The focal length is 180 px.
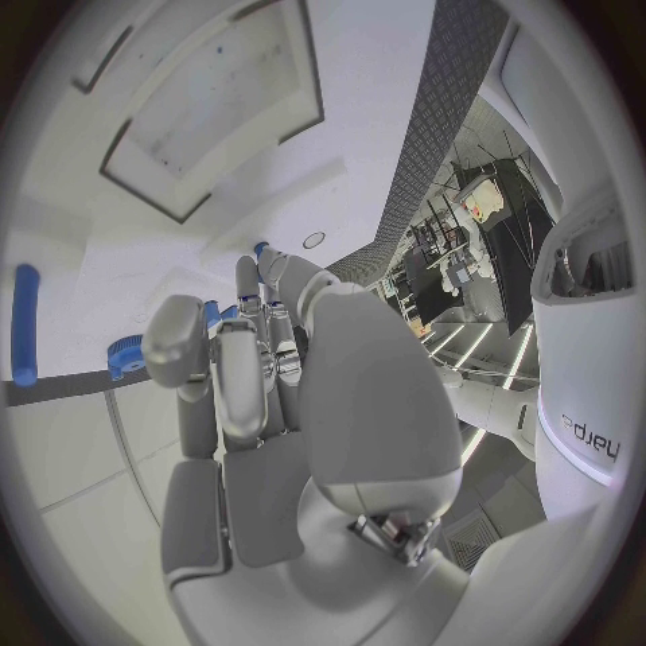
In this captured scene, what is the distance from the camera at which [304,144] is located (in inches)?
2.96

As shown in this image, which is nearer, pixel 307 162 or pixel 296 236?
pixel 307 162

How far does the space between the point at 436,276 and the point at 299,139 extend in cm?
359.1

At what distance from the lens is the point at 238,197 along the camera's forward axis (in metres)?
0.085

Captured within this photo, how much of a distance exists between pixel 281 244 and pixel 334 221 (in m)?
0.052

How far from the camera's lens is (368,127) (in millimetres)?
79

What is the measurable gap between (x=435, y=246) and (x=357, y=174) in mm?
3100

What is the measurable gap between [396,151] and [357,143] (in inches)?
1.63

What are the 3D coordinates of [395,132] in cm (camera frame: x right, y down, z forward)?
(5.1, -10.0, 8.7)

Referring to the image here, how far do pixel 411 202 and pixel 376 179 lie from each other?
9.7cm

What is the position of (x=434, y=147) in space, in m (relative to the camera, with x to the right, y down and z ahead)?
(0.102, -0.122, 0.109)

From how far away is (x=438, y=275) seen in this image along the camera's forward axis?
2837mm

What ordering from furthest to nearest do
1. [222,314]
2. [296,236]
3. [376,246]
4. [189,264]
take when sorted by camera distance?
1. [376,246]
2. [222,314]
3. [296,236]
4. [189,264]

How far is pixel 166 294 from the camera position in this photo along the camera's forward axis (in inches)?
4.61

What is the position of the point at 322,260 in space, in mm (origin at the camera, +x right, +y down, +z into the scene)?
(6, -63, 226)

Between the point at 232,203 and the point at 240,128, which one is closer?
the point at 240,128

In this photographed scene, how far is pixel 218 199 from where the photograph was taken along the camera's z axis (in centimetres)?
7.9

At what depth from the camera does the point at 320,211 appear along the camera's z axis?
0.134 metres

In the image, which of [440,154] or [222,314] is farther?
[222,314]

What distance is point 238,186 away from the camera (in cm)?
7.8

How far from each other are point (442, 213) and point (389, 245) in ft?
9.398

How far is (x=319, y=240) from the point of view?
173mm

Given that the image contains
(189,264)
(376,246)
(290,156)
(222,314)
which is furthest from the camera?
(376,246)
